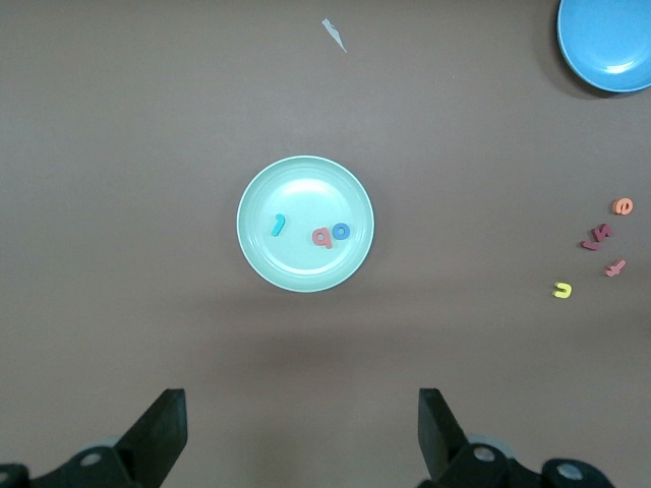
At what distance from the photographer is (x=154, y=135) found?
1.878 feet

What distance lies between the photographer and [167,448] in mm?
132

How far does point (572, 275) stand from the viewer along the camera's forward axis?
2.017 ft

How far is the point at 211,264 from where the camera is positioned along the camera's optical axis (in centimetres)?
59.9

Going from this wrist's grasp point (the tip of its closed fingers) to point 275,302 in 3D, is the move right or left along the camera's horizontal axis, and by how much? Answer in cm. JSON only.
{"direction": "left", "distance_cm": 7.2}

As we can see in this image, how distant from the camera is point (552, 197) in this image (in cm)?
59.8

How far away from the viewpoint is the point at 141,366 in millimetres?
617

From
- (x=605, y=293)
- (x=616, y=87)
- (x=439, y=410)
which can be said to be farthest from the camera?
(x=605, y=293)

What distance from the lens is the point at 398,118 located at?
0.578 m

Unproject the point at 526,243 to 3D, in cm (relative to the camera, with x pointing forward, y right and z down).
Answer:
(60.6, 30.6, -0.8)

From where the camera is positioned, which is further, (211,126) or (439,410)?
(211,126)

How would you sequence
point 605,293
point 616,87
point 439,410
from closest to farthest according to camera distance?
1. point 439,410
2. point 616,87
3. point 605,293

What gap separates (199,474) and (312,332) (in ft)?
1.002

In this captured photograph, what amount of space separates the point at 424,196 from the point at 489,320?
0.733 feet

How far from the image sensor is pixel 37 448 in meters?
0.630

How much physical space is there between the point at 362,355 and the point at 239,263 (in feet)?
0.787

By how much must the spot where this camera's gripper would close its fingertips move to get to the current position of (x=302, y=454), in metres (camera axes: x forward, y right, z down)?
(0.478, -0.032, 0.277)

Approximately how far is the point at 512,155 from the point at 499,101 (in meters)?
0.081

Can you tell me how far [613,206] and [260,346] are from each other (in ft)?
1.925

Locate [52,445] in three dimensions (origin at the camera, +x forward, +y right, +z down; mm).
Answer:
(630, -445, 318)

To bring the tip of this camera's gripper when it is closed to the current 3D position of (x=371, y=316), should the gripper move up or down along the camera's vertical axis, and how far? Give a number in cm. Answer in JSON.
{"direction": "down", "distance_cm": 4.4}

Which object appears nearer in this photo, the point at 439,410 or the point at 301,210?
the point at 439,410

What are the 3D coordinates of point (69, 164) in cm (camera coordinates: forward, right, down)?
(57.4, -38.1, -12.4)

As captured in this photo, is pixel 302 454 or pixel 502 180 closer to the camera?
pixel 502 180

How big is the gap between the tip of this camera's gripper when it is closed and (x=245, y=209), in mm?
435

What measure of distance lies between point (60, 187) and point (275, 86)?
0.350 metres

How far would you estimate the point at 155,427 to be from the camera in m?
0.123
